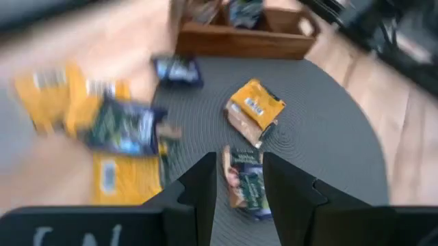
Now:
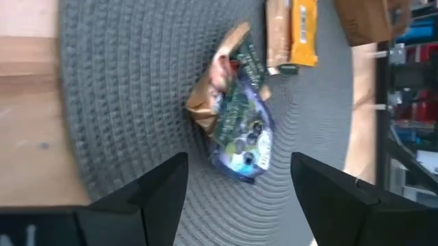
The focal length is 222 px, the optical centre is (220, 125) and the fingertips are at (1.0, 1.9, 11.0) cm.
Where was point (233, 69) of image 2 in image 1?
[237, 168]
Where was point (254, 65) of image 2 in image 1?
[245, 155]
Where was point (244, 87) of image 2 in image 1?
[249, 170]
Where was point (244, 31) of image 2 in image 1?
[228, 151]
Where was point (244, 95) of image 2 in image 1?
[252, 173]
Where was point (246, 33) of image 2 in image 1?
[230, 151]
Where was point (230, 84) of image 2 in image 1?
[241, 177]
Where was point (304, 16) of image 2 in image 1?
[251, 102]
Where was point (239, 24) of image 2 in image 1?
[224, 150]
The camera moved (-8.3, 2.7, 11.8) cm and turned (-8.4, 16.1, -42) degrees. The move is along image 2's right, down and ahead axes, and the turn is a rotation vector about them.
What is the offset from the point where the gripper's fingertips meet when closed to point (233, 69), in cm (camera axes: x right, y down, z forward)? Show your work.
Match in image 1: (237, 168)
Lens distortion: small
Without the rotation = (237, 168) rotated by (8.4, -16.1, 42) degrees = (157, 116)
Disparity in x = 157 − 233 = -76 px
Pixels from centre = 157 − 220 = -63 px
Depth = (focal length × move right − pixels from centre × move ahead) ÷ disparity = (222 × (-8.3) − (-63) × 11.8) ÷ (-76) = (-1842.6 − (-743.4)) ÷ (-76) = -1099.2 ÷ (-76) = 14.5 cm
Right of the camera = (x − centre x) × depth ÷ focal length = (233 − 220) × 14.5 ÷ 222 = 0.8 cm
Down from the camera = (y − centre y) × depth ÷ focal length = (69 − 125) × 14.5 ÷ 222 = -3.7 cm
Offset = (right, down, depth) − fingertips = (0.8, -3.7, 14.5) − (1.0, 1.9, 11.0) = (-0.2, -5.6, 3.5) cm
Between the fingers? no
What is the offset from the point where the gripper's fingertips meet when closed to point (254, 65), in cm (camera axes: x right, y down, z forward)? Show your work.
Match in image 1: (245, 155)
Lens distortion: small
Without the rotation = (245, 155) rotated by (8.4, -16.1, 42) degrees = (172, 112)
Disparity in x = 172 − 254 = -82 px
Pixels from centre = 172 − 220 = -48 px
Depth = (focal length × move right − pixels from centre × move ahead) ÷ disparity = (222 × (-8.3) − (-48) × 11.8) ÷ (-82) = (-1842.6 − (-566.4)) ÷ (-82) = -1276.2 ÷ (-82) = 15.6 cm
Right of the camera = (x − centre x) × depth ÷ focal length = (254 − 220) × 15.6 ÷ 222 = 2.4 cm
Down from the camera = (y − centre y) × depth ÷ focal length = (65 − 125) × 15.6 ÷ 222 = -4.2 cm
Offset = (right, down, depth) − fingertips = (2.4, -4.2, 15.6) − (1.0, 1.9, 11.0) = (1.4, -6.1, 4.6) cm
Between the fingers? no
